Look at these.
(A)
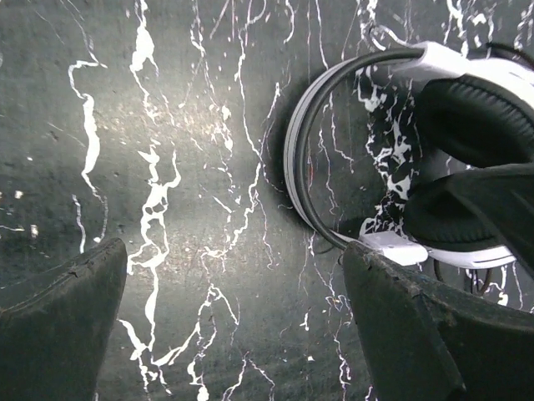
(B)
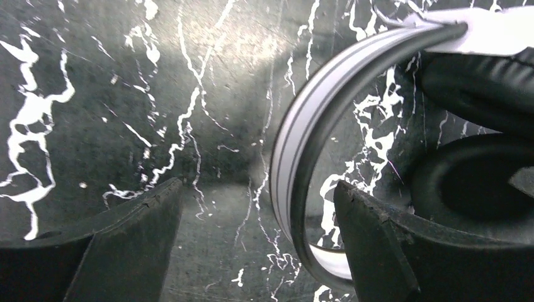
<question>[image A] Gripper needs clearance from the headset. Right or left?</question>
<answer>left</answer>
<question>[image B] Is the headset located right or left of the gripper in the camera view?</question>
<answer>right</answer>
